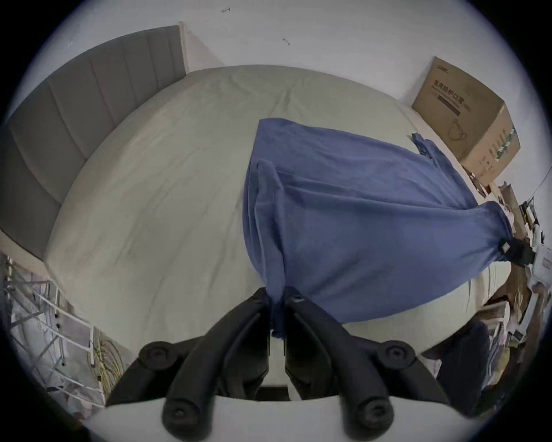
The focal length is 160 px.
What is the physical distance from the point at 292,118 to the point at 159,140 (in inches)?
11.01

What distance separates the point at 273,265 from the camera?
0.482 ft

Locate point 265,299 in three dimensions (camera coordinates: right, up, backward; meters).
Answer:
(-0.006, -0.046, -0.090)

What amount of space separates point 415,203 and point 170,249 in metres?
0.369

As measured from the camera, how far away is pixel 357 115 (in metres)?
0.357

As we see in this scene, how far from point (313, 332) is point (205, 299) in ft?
0.379

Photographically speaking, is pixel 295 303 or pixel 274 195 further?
pixel 274 195

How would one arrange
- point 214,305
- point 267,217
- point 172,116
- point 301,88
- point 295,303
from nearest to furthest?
point 295,303 < point 214,305 < point 267,217 < point 172,116 < point 301,88

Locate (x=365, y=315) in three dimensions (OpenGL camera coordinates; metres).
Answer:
(0.094, -0.098, -0.138)

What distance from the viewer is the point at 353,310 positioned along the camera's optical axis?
0.139m

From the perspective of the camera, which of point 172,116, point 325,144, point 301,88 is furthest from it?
point 301,88

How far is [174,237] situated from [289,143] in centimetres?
22.1

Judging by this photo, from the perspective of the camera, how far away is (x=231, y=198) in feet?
0.632

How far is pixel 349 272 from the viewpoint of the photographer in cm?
15.7

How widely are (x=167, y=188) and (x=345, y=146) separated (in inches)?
11.97

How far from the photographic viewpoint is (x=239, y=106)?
1.040 feet

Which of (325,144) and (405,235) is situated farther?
(325,144)

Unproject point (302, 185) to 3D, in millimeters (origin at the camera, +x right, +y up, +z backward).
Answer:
(33, 47, -207)

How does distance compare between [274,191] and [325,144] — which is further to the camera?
[325,144]

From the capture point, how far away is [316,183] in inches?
8.13

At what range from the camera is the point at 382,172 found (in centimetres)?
24.1

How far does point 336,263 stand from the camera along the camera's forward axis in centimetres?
16.0

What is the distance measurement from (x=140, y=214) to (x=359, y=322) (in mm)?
295
